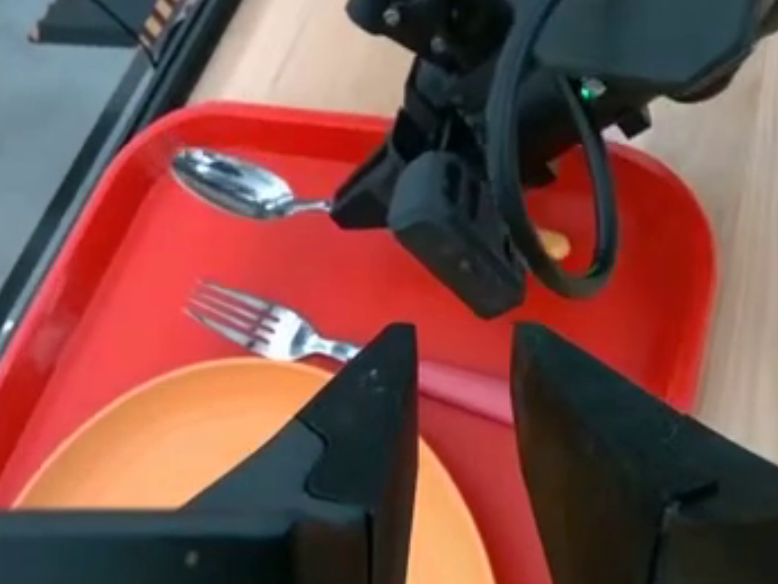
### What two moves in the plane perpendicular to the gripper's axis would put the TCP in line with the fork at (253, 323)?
0.094 meters left; 0.124 meters down

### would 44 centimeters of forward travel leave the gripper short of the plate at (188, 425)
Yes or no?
no

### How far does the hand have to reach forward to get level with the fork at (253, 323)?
0.254 meters

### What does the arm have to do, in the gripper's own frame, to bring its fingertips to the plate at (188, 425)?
0.118 meters left; 0.155 meters down; 0.206 meters forward

